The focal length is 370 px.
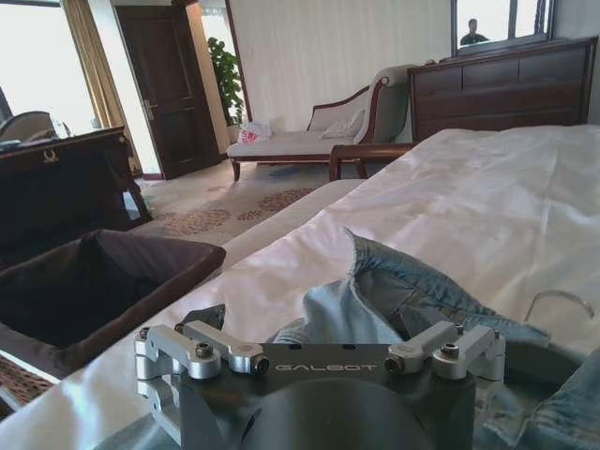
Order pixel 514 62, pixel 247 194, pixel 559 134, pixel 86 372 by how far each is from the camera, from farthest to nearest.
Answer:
pixel 247 194 > pixel 514 62 > pixel 559 134 > pixel 86 372

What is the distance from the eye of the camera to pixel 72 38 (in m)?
3.99

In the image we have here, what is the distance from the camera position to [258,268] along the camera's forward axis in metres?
0.61

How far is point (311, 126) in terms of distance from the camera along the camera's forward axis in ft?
12.74

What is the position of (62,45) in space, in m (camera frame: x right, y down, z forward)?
(-2.612, -2.043, 4.088)

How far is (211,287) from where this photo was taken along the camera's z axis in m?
0.57

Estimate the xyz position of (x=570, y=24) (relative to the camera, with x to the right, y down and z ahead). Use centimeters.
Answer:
(188.4, -138.6, 249.6)

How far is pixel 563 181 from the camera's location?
76.6cm

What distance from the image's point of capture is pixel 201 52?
4608mm

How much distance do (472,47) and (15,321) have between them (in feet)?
10.84

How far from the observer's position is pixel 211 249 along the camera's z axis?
2.150ft

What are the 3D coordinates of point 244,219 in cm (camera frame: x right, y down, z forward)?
(-38.9, -5.7, 281.0)

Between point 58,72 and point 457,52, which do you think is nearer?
point 457,52

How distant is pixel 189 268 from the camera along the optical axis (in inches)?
23.83

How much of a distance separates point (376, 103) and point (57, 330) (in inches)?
102.81

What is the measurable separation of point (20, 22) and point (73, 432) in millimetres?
4898

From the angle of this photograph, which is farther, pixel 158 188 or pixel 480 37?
pixel 158 188

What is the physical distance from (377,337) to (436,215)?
441 mm

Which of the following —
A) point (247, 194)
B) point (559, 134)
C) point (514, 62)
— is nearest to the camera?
point (559, 134)

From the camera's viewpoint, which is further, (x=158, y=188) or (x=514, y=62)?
(x=158, y=188)

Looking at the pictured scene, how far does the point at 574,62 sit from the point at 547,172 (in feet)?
6.68

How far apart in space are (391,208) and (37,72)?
182.32 inches

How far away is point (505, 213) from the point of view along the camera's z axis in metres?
0.66
